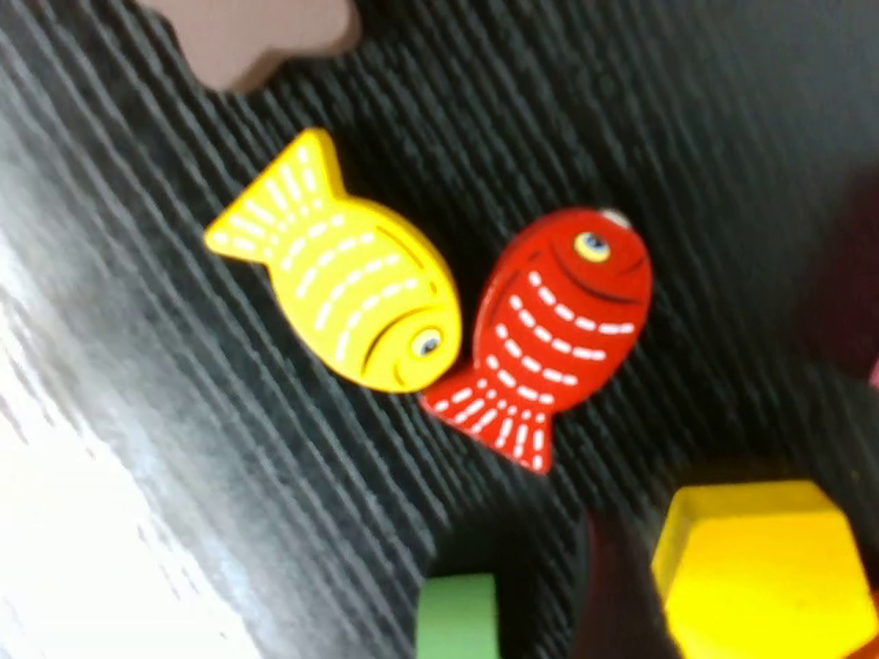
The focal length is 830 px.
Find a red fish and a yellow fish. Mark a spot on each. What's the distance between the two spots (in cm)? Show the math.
Red fish: pixel (550, 331), depth ≈ 12.6 cm
Yellow fish: pixel (345, 294), depth ≈ 12.5 cm
Difference across the image ≈ 3.1 cm
Depth difference = 12.6 - 12.5 = 0.1 cm
Total distance = sqrt(difference across the image^2 + depth difference^2) = sqrt(3.1^2 + 0.1^2) = 3.1 cm
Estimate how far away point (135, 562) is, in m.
0.149
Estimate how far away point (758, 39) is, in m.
0.127
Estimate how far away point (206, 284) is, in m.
0.137
